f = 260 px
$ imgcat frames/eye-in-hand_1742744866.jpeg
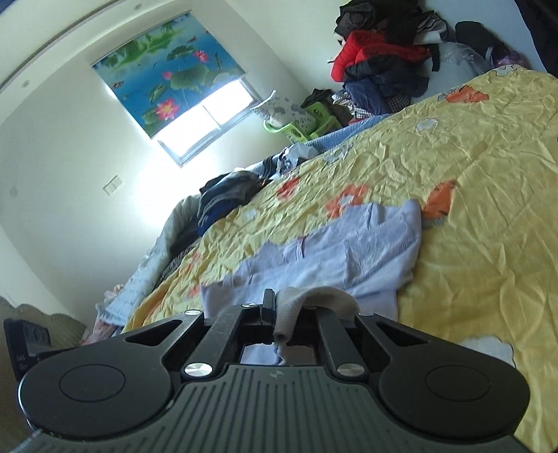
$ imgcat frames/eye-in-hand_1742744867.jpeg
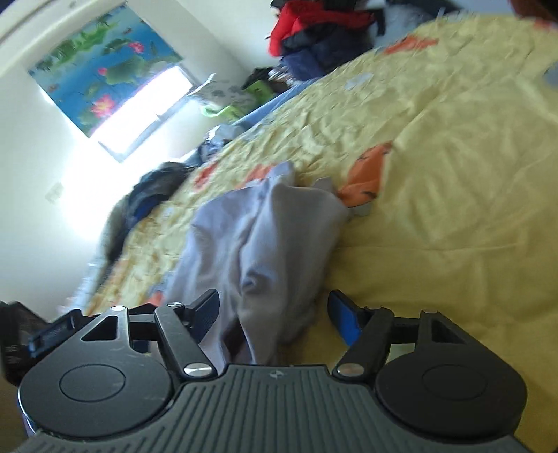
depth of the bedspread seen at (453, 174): 141 millimetres
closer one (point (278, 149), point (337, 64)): point (278, 149)
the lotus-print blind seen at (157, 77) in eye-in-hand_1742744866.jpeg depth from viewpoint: 1986 millimetres
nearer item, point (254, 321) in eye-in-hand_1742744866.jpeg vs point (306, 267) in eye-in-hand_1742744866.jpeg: point (254, 321) in eye-in-hand_1742744866.jpeg
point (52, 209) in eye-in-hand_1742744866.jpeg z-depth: 1686 millimetres
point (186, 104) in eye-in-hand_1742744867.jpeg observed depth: 2163 millimetres
